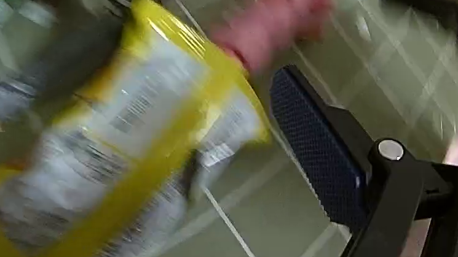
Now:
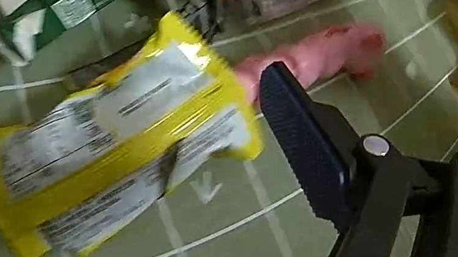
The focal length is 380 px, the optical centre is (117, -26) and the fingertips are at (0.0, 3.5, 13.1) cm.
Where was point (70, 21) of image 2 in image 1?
out of view
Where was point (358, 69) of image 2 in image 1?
[305, 34]
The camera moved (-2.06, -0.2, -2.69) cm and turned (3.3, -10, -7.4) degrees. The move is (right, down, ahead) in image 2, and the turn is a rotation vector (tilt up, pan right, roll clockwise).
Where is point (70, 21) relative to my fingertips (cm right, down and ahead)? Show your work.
In image 1: out of view, so can't triangulate
Depth by eye ≈ 18.2 cm
Right of the camera = (x - centre x) · depth / focal length = (70 - 117) · 18.2 / 380 = -2.3 cm
Down from the camera = (y - centre y) · depth / focal length = (21 - (-26)) · 18.2 / 380 = 2.3 cm
From the fingertips = (right, down, depth) - fingertips = (-2.3, 2.3, 18.2) - (0.0, 3.5, 13.1) = (-2.3, -1.2, 5.1) cm
Would closing now pinch that exact spot? no
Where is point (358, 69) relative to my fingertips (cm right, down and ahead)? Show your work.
In image 1: (305, 34)
Lens distortion: too large to triangulate
Depth by eye ≈ 19.8 cm
Right of the camera ≈ 15.2 cm
Down from the camera ≈ 6.0 cm
From the fingertips = (right, down, depth) - fingertips = (15.2, 6.0, 19.8) - (0.0, 3.5, 13.1) = (15.2, 2.5, 6.7) cm
Would closing now pinch that exact spot? no
